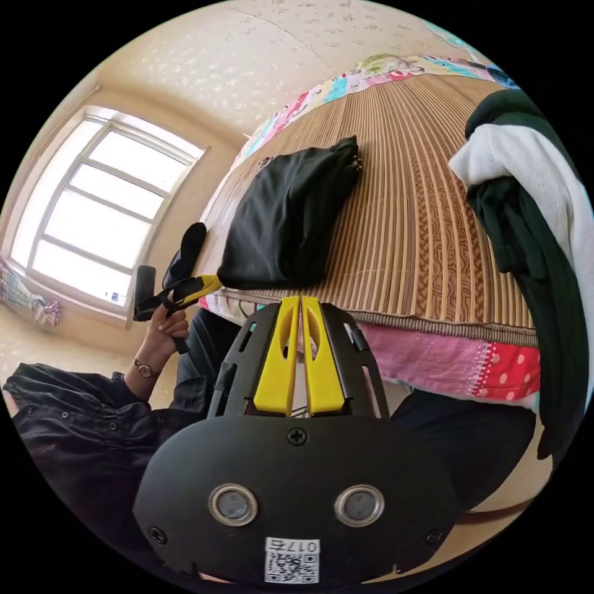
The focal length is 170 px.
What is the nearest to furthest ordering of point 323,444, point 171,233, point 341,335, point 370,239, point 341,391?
point 323,444
point 341,391
point 341,335
point 370,239
point 171,233

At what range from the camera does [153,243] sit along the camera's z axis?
3.844 feet

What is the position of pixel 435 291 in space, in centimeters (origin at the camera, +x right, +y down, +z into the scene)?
(11.9, -1.0, 12.2)

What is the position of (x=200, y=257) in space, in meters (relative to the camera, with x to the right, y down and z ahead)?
(-0.451, -0.210, 0.709)

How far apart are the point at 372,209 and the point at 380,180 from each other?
0.180 ft

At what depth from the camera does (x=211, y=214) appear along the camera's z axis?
0.863 meters

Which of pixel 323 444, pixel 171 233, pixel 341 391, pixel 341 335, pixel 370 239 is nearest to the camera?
pixel 323 444

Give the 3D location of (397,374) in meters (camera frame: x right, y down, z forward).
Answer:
(0.097, 0.069, 0.145)

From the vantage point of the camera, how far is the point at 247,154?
88.4cm

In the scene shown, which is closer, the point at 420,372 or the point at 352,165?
the point at 420,372

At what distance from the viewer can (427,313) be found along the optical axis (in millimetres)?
123

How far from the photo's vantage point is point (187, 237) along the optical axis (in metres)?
0.694

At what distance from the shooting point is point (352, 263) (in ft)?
0.618

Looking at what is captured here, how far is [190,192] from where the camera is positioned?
1.278m

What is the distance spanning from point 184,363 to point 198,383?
10.4cm

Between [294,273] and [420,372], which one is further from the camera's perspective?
[294,273]

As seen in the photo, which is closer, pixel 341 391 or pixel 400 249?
pixel 341 391

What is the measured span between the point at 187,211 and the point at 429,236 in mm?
1830

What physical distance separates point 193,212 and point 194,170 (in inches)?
18.60

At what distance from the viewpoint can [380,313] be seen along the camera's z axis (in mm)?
150

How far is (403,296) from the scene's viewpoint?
141 mm

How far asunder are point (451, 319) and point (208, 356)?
0.539 metres

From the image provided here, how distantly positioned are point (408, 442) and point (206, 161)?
7.117 ft
